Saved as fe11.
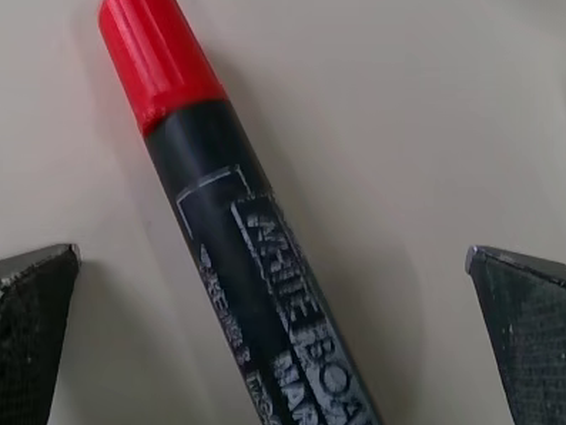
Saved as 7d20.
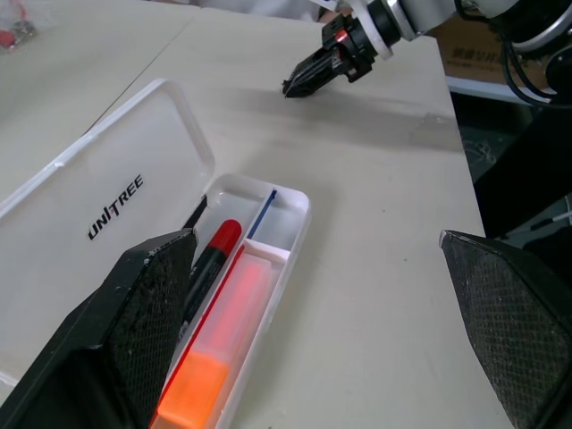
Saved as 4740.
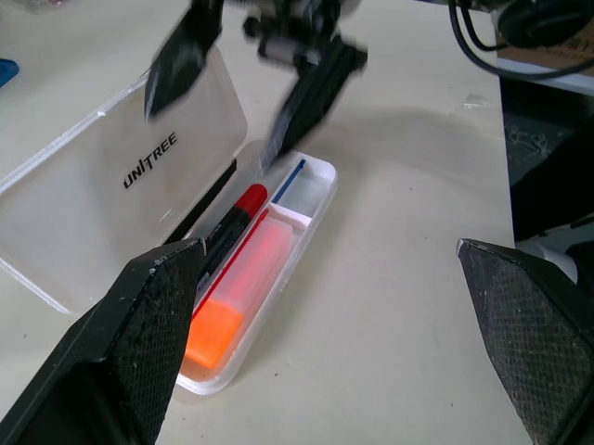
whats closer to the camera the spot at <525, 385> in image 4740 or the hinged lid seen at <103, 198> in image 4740 The spot at <525, 385> in image 4740.
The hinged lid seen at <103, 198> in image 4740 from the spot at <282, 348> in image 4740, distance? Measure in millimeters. 141 millimeters.
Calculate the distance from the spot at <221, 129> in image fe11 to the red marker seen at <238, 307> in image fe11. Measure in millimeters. 31 millimeters.
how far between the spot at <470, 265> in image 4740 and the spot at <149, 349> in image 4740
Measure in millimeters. 79 millimeters.
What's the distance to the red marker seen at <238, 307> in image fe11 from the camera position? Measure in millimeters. 87 millimeters.
